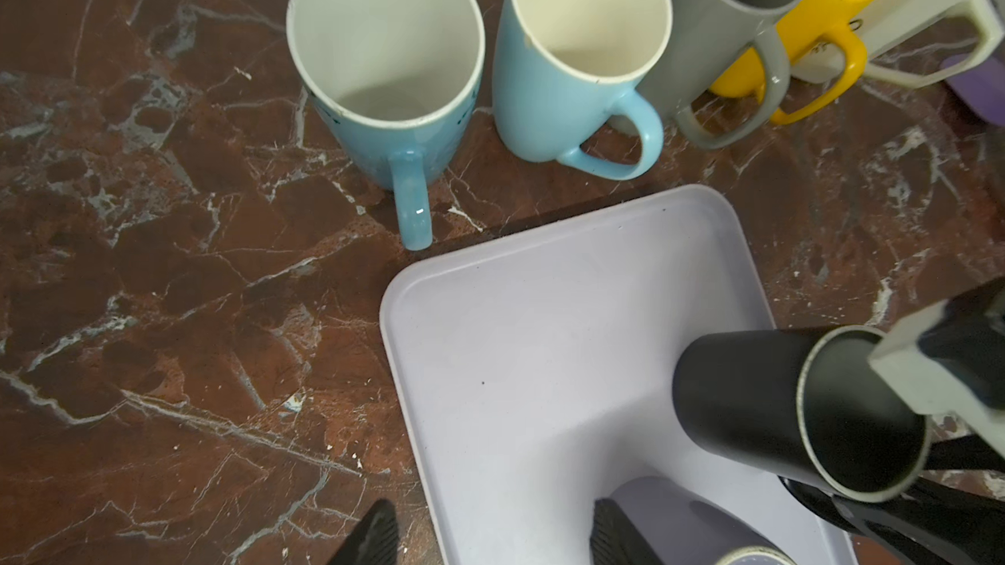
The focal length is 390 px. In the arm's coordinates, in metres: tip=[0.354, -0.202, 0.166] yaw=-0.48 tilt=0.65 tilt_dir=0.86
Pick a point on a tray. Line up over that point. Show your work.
Tray: pixel (541, 328)
Where the gripper would land: (449, 430)
Error right in the picture ≈ 0.062 m
Error up in the picture ≈ 0.061 m
Picture right, in the arm's axes = (cos(yaw), sin(yaw)) = (cos(-0.48), sin(-0.48)) = (0.887, -0.462)
Picture up, in the arm's axes = (-sin(yaw), cos(yaw)) = (0.462, 0.887)
Move = error right * picture right + error up * picture up = 0.062 * (0.887, -0.462) + 0.061 * (0.462, 0.887) = (0.083, 0.025) m
New position = tip + move = (0.354, -0.202) + (0.083, 0.025) = (0.437, -0.177) m
Length of the move = sqrt(0.083^2 + 0.025^2) = 0.087 m
Lined up before moving (within 0.02 m)? 0.087 >= 0.02, so no
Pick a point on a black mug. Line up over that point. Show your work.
Black mug: pixel (781, 397)
Where the gripper would land: (449, 430)
Error right in the picture ≈ 0.161 m
Error up in the picture ≈ 0.022 m
Picture right, in the arm's axes = (cos(yaw), sin(yaw)) = (cos(-0.48), sin(-0.48)) = (0.887, -0.462)
Picture up, in the arm's axes = (-sin(yaw), cos(yaw)) = (0.462, 0.887)
Move = error right * picture right + error up * picture up = 0.161 * (0.887, -0.462) + 0.022 * (0.462, 0.887) = (0.153, -0.055) m
New position = tip + move = (0.354, -0.202) + (0.153, -0.055) = (0.507, -0.257) m
Length of the move = sqrt(0.153^2 + (-0.055)^2) = 0.163 m
Lined up before moving (within 0.02 m)? 0.163 >= 0.02, so no
